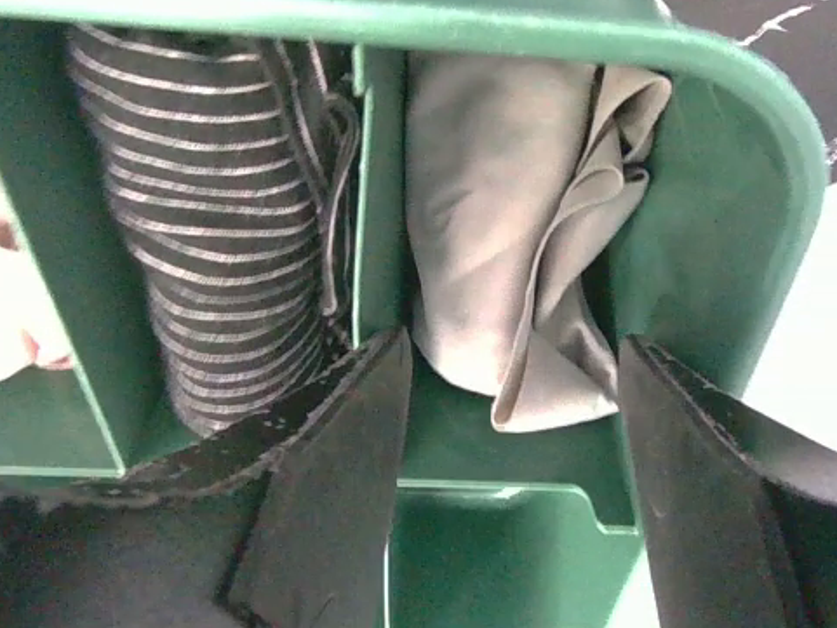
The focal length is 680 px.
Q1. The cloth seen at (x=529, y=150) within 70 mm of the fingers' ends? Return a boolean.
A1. True

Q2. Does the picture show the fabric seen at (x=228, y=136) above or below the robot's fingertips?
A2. Above.

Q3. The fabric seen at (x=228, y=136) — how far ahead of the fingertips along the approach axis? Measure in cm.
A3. 0.6 cm.

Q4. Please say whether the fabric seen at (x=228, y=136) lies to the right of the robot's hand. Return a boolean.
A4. False

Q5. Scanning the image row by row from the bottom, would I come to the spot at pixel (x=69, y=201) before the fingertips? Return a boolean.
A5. False.

